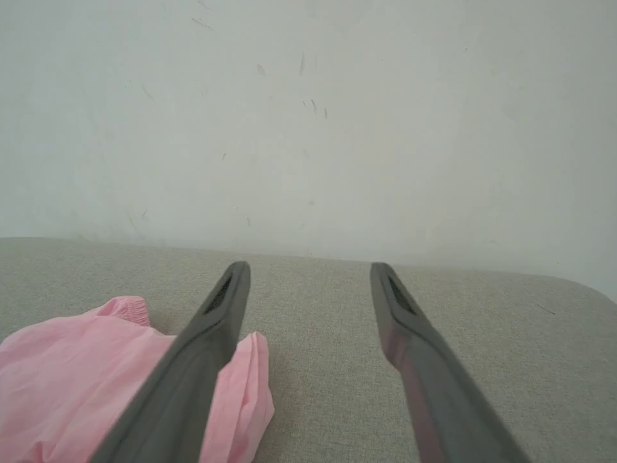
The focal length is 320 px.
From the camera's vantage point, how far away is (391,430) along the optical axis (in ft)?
0.80

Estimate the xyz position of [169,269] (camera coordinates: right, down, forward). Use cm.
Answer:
(-19.9, 5.5, 45.4)

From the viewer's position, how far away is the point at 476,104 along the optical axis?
0.44m

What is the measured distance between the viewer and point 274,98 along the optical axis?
0.49 meters

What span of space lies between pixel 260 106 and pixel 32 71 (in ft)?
1.39

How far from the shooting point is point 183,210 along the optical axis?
2.070 feet

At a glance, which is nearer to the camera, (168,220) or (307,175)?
(307,175)

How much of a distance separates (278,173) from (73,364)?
386 mm

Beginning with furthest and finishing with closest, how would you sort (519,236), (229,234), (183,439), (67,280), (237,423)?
(229,234), (519,236), (67,280), (237,423), (183,439)

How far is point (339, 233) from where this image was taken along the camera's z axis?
0.59m

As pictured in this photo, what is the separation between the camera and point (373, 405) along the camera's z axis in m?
0.26

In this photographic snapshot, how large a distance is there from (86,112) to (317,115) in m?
0.42

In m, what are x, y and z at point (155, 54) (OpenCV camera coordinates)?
(-0.238, -0.275, 0.488)

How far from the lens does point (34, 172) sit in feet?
2.15

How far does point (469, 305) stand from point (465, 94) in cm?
28.7

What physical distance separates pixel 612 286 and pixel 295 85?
2.098 feet

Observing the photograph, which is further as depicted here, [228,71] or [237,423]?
[228,71]

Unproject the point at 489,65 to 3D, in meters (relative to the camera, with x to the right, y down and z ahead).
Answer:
(0.241, -0.221, 0.413)

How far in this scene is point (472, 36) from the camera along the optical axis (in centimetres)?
40.0

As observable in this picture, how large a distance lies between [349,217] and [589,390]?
1.258 ft

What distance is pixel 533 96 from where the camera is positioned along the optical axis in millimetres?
420

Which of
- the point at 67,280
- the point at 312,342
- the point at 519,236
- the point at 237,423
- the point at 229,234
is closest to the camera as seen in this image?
the point at 237,423

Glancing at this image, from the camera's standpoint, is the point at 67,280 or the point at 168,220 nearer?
the point at 67,280
